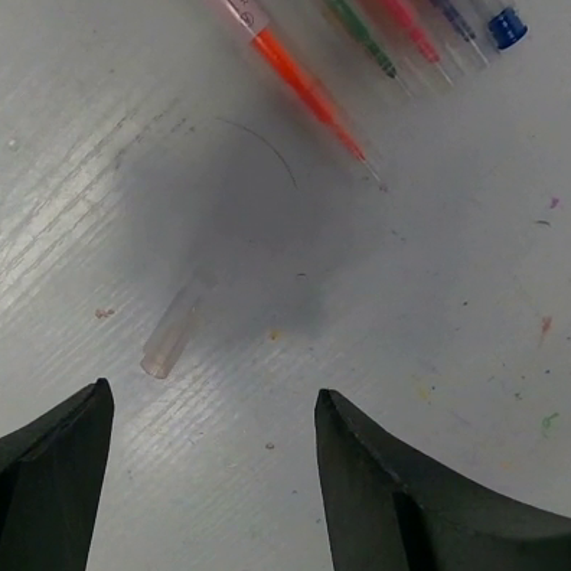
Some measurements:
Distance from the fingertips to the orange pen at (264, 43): 9.7cm.
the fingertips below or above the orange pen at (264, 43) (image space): Below.
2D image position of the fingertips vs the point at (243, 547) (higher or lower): Higher.
